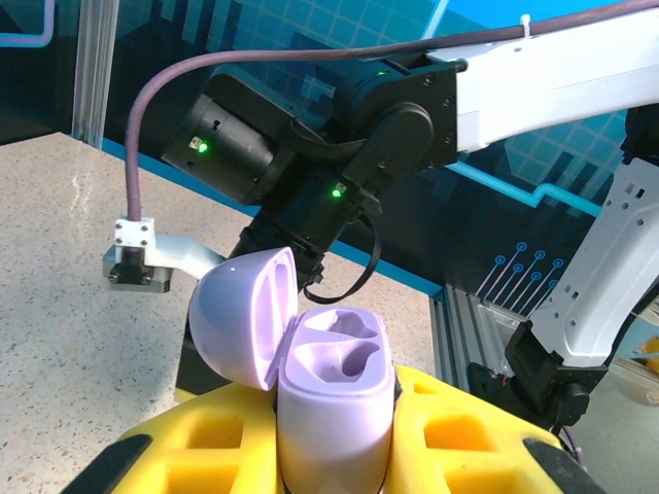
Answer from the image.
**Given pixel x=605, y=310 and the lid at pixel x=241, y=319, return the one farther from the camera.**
pixel x=605, y=310

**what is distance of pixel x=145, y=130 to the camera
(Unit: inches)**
29.0

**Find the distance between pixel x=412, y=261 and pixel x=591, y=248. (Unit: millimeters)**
407

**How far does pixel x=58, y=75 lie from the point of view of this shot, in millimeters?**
644

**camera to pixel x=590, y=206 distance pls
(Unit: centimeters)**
65.9

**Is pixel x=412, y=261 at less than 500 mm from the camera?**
no

